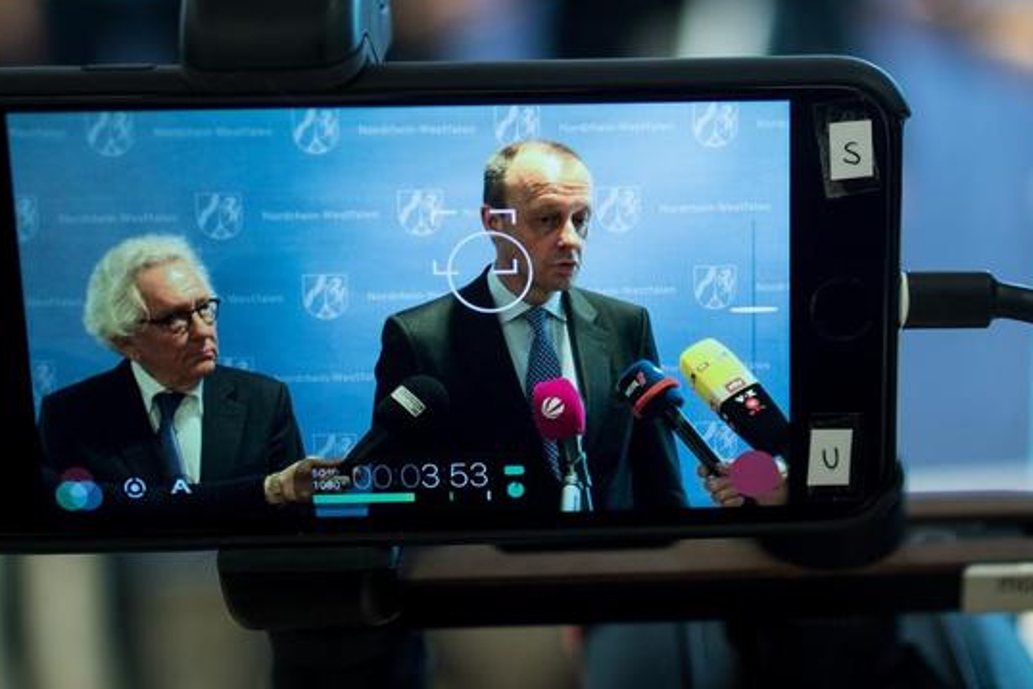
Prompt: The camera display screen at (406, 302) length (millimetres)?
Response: 119 mm

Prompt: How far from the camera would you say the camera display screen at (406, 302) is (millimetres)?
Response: 354 mm

